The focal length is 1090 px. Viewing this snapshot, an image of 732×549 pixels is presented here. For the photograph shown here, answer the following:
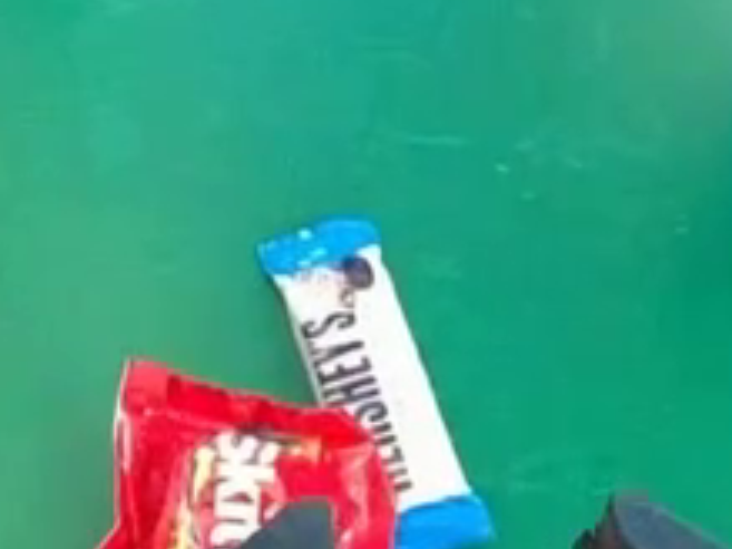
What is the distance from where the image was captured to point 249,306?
11.44 inches

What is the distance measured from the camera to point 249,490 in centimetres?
24.8

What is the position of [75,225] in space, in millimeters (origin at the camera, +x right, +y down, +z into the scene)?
(-80, -13, 301)

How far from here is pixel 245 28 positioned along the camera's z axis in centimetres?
33.7

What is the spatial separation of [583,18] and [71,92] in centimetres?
15.7

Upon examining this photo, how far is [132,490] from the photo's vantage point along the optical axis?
252mm

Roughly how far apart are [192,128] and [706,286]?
152 millimetres

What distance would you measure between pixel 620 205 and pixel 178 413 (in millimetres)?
138

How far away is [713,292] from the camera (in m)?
0.298

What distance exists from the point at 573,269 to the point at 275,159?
90 millimetres

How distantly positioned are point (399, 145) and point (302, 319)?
6.6 centimetres

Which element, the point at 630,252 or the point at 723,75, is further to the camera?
the point at 723,75

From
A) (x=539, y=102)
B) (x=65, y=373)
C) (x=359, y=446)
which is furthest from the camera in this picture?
(x=539, y=102)

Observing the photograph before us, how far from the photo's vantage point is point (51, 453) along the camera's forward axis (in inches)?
10.57

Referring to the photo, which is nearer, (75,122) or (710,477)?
(710,477)

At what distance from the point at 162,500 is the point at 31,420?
0.047 m

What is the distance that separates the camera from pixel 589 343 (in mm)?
289

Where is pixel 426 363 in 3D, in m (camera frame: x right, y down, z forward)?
(0.016, 0.024, 0.284)

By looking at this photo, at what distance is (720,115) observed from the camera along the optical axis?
1.075ft

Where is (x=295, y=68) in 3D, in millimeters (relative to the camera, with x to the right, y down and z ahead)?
(-21, -61, 330)

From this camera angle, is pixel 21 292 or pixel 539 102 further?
pixel 539 102

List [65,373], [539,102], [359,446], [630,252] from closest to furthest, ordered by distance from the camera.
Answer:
[359,446] < [65,373] < [630,252] < [539,102]

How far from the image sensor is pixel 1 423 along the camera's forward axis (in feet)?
0.892
